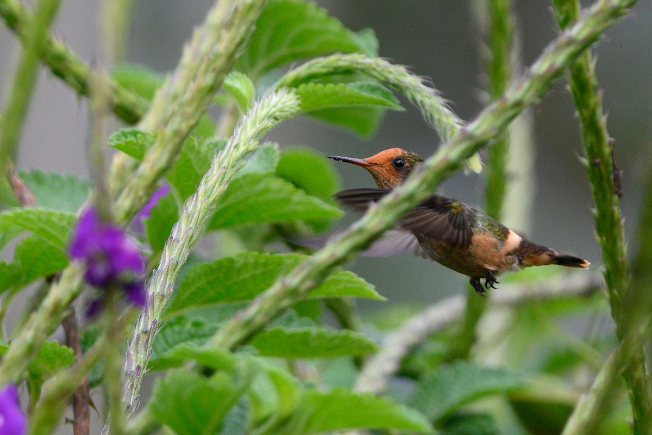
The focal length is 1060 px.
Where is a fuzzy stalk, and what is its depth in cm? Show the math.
Pixel: (195, 228)
Edges: (125, 405), (279, 89)
Span in the image = √((279 − 125)² + (405 − 89)²) = 352 px
Actual span ≈ 7.5 cm
Distance = focal length × actual span ÷ span in the image = 1060 × 7.5 ÷ 352 = 22.6 cm
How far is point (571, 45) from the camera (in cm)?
21.4
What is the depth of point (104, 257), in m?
0.188
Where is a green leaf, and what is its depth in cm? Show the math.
Pixel: (255, 281)
Edges: (179, 284), (371, 285)
Span in the image = √((371 − 179)² + (285 − 284)²) = 192 px
Actual span ≈ 4.5 cm
Distance = focal length × actual span ÷ span in the image = 1060 × 4.5 ÷ 192 = 24.8 cm
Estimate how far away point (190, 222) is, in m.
0.225
